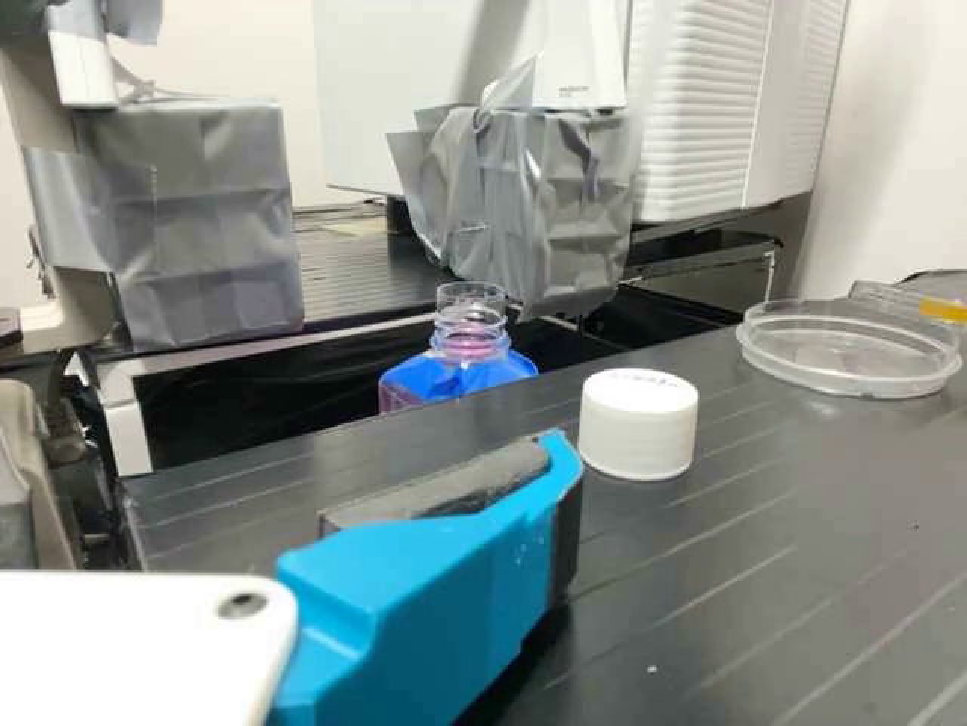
The white cap is roughly 0.038 m across.
